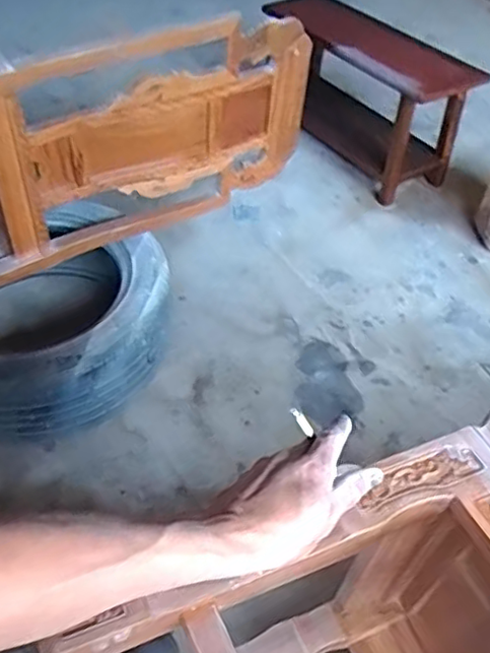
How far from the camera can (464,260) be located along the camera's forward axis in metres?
1.602

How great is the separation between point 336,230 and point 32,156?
0.857 metres

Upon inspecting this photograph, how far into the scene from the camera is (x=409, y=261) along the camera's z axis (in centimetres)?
159.6

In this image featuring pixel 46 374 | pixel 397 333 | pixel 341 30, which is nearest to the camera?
pixel 46 374

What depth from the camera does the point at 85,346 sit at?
3.639ft

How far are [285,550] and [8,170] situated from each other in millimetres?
893

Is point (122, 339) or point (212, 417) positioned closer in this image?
point (122, 339)

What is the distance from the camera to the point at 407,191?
1.762 m

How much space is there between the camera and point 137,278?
48.98 inches

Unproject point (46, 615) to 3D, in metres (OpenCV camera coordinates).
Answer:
(-0.117, 0.169, 0.346)

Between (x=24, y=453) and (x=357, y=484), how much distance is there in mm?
887

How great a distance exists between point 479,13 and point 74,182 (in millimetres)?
1927

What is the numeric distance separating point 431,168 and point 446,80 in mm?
218

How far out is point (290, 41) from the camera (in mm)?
1177

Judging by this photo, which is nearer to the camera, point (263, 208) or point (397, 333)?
point (397, 333)

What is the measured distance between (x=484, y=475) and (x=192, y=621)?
0.845 ft

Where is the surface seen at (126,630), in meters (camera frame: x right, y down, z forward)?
(-0.084, 0.211, 0.420)

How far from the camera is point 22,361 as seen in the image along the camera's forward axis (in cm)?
109.6

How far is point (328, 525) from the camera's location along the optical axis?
0.464 metres

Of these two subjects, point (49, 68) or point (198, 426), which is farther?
point (198, 426)

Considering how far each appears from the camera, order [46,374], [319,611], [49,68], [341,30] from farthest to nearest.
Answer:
[341,30] > [46,374] > [49,68] > [319,611]

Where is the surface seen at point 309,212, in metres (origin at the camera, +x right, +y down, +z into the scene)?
(0.166, -0.308, 1.720)

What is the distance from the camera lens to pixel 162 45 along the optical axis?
1.064 m
